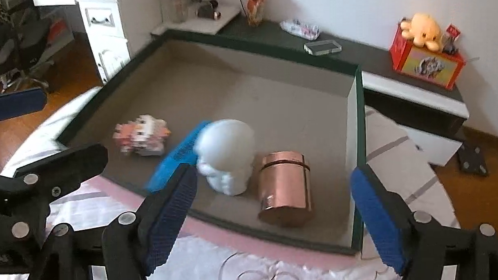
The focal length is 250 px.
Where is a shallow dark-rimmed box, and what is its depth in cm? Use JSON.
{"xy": [359, 150], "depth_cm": 21.4}
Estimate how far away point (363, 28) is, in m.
1.14
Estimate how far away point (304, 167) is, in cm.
20.4
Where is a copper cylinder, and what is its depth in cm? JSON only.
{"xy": [286, 193], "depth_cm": 18.0}
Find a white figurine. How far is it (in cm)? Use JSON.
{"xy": [227, 155], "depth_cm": 18.6}
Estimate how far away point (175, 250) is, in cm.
17.4
